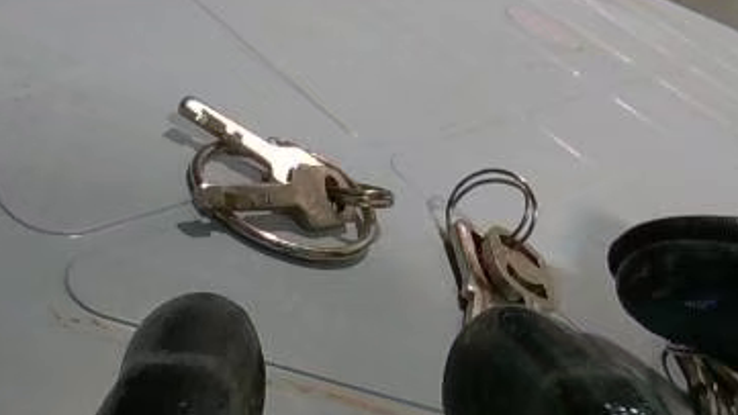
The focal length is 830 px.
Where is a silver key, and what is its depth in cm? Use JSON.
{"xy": [277, 156], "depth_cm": 19.7}
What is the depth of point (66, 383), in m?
0.12
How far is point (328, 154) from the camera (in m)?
0.22
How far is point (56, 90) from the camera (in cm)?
18.7
